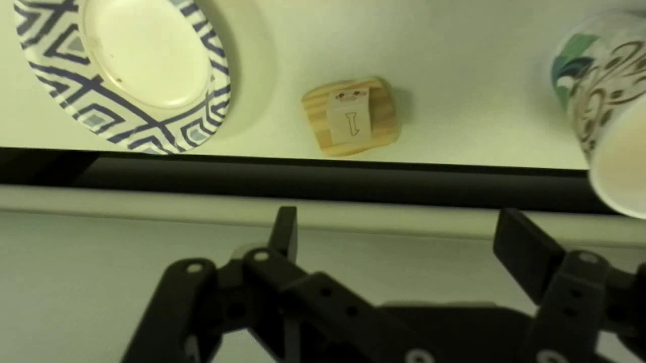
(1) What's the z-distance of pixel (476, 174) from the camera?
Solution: 0.357 m
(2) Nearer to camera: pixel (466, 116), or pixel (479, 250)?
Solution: pixel (466, 116)
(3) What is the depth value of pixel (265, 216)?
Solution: 0.393 m
